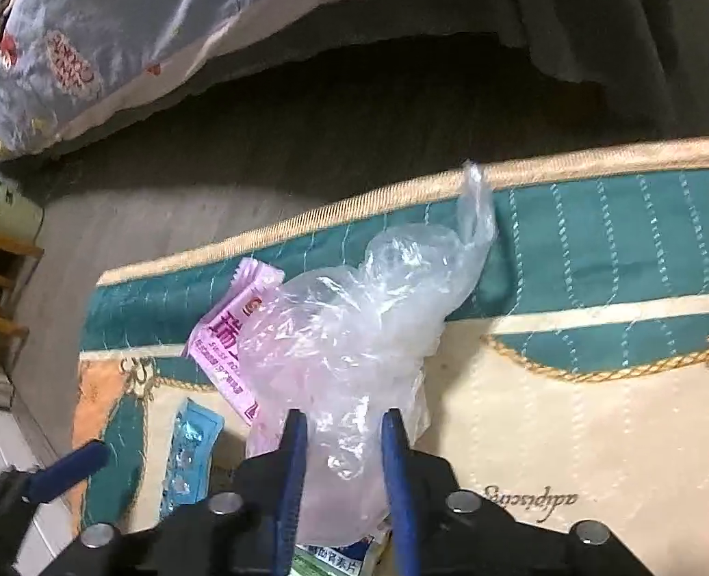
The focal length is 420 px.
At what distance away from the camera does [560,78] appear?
280mm

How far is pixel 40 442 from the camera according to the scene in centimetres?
76.0

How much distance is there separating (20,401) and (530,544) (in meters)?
1.30

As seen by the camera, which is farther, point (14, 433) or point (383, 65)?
point (14, 433)

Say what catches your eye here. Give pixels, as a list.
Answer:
- crumpled clear plastic bag (350, 347)

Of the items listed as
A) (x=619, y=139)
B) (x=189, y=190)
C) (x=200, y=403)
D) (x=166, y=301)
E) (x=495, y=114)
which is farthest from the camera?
(x=189, y=190)

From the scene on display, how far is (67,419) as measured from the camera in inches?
28.06

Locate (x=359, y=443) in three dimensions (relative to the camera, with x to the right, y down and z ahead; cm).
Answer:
(0.2, 4.9, 12.5)

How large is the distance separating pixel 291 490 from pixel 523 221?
0.432 feet

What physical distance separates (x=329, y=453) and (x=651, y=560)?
0.12 m

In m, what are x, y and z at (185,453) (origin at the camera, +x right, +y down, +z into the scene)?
(-0.080, 0.077, 0.176)

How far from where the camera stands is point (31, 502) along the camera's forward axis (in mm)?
152

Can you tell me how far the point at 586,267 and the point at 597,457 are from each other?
0.07 m

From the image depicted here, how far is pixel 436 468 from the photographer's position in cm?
8.7

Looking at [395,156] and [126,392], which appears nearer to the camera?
[126,392]

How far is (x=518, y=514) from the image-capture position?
0.12 metres

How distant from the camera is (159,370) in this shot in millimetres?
235

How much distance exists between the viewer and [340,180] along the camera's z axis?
53.5 centimetres
